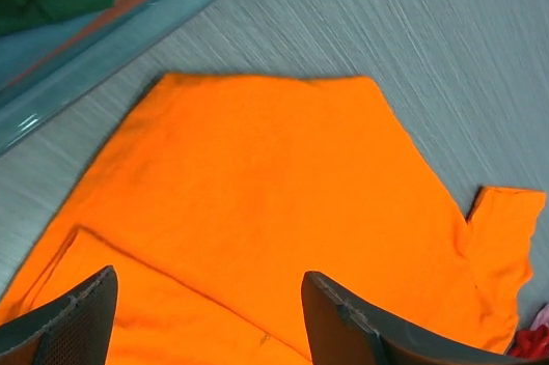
the orange cloth seen at (238, 184) left/right of gripper: Right.
remaining TCP advance to the orange cloth seen at (238, 184): 13.3 cm.
